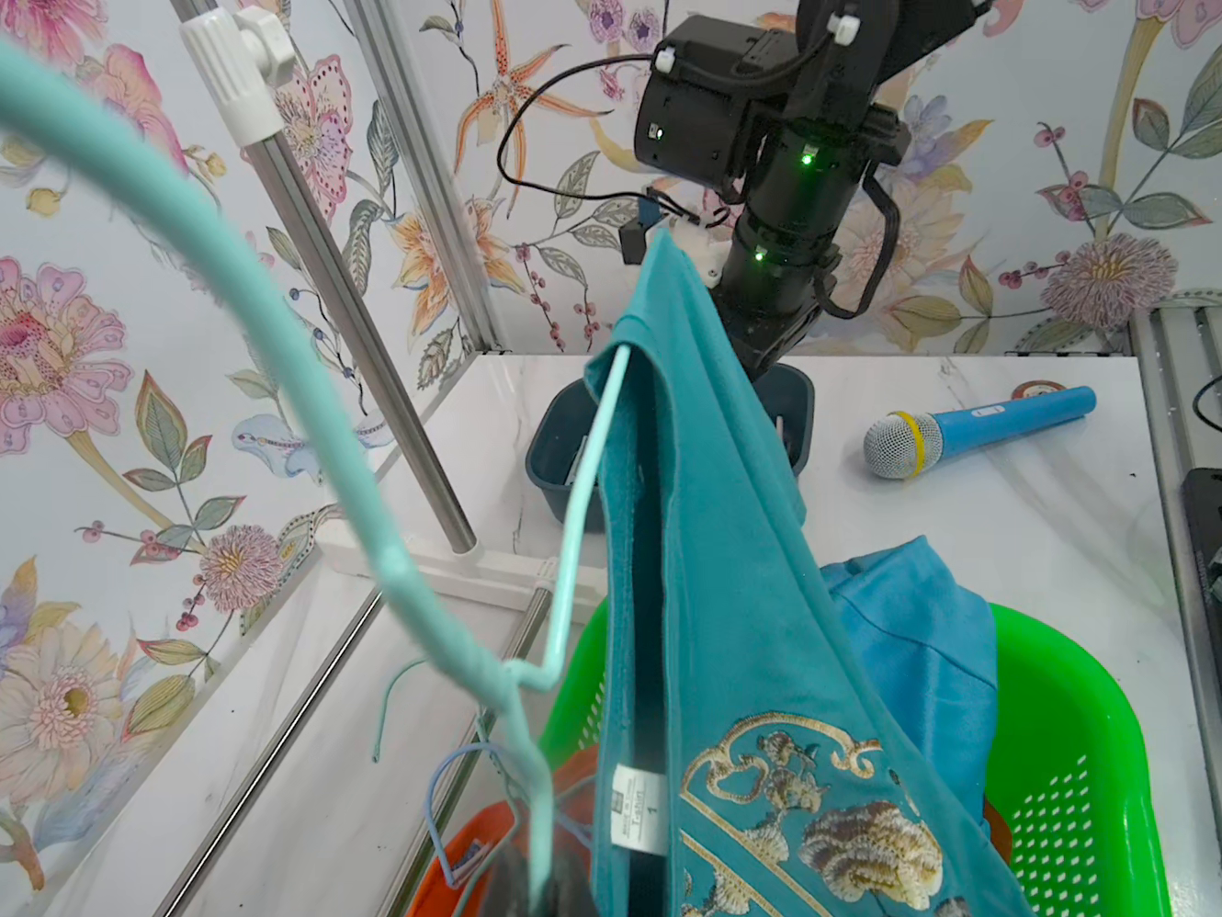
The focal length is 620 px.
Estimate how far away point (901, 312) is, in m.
0.663
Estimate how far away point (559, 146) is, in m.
0.700
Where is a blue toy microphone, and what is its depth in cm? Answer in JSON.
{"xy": [910, 442], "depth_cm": 48.3}
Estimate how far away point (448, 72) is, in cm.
69.7
